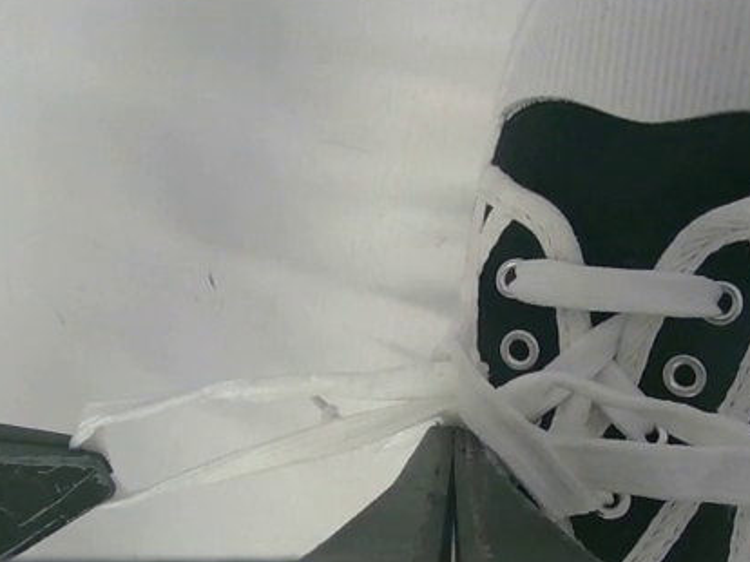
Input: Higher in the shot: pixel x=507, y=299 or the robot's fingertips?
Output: pixel x=507, y=299
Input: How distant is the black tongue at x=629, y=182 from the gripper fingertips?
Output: 6.5 centimetres
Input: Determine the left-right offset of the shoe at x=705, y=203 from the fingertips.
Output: 4.9 centimetres right
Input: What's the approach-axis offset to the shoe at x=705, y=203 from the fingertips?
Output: 2.8 centimetres
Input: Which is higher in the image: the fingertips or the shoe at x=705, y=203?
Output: the shoe at x=705, y=203
